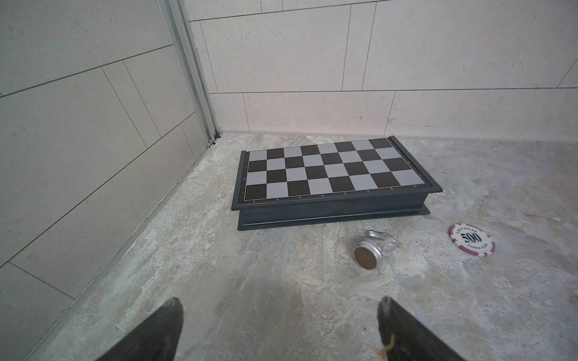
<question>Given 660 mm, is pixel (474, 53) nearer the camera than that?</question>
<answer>Yes.</answer>
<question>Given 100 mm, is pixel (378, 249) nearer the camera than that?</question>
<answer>No.</answer>
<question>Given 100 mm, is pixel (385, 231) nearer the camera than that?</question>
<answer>No.</answer>
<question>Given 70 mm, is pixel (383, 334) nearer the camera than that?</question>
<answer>No.</answer>
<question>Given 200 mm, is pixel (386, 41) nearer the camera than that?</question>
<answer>No.</answer>
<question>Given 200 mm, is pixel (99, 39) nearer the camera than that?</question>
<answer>No.</answer>
